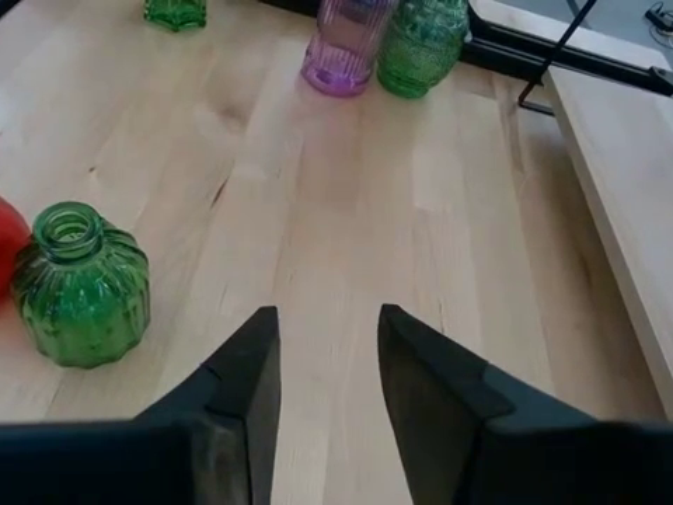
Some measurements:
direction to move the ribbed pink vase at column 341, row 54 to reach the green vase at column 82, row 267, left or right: left
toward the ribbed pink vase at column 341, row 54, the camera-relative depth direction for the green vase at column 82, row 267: farther
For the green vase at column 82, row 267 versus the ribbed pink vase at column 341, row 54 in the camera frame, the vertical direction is down.
